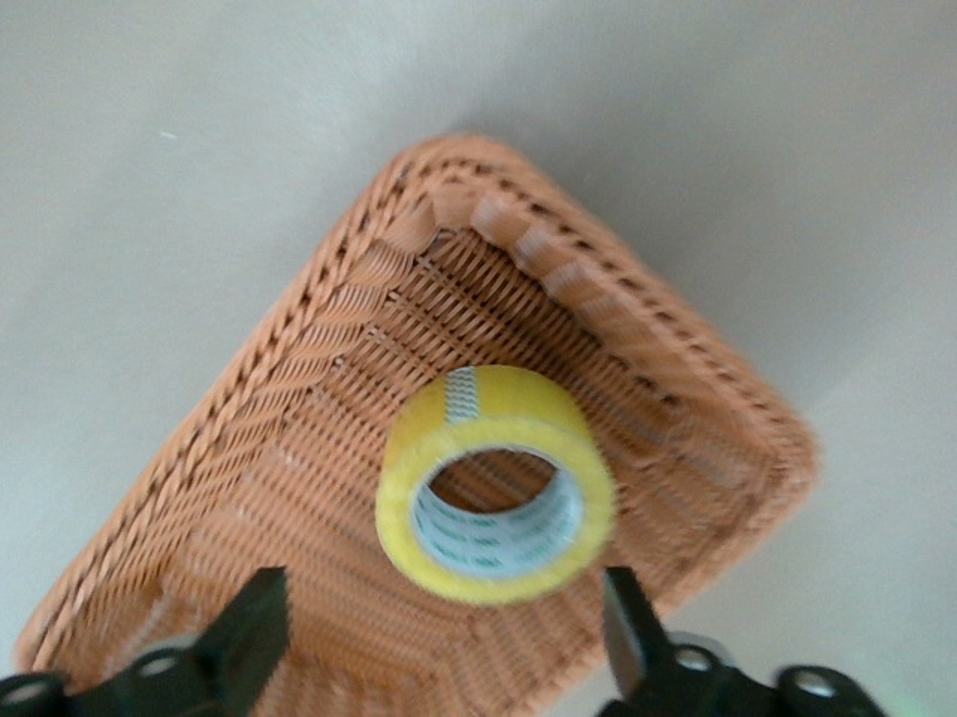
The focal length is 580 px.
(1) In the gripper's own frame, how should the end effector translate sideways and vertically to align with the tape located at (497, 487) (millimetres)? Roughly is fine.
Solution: The gripper should go 18 millimeters to the right and 22 millimeters down.
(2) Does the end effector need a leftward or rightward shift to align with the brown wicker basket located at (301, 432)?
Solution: Hmm, left.
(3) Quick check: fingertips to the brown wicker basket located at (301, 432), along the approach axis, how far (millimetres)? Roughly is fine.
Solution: That'd be 137 millimeters.
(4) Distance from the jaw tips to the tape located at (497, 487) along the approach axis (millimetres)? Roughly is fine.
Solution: About 163 millimeters along the axis.
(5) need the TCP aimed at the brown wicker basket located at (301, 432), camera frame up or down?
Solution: The answer is up.
